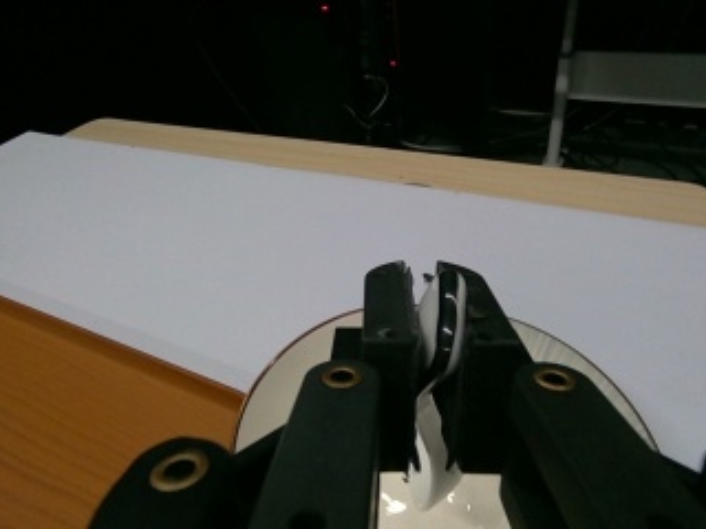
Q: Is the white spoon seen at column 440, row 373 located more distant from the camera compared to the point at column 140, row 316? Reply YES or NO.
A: NO
